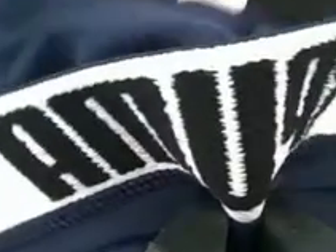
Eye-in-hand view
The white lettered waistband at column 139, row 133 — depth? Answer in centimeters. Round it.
9 centimeters
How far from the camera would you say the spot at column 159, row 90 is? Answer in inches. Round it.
3 inches
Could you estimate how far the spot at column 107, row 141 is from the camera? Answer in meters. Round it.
0.09 meters
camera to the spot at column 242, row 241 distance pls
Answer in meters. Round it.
0.09 meters
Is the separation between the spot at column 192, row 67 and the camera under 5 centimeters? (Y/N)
N
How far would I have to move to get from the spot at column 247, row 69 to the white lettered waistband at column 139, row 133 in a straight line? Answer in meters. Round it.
0.02 meters
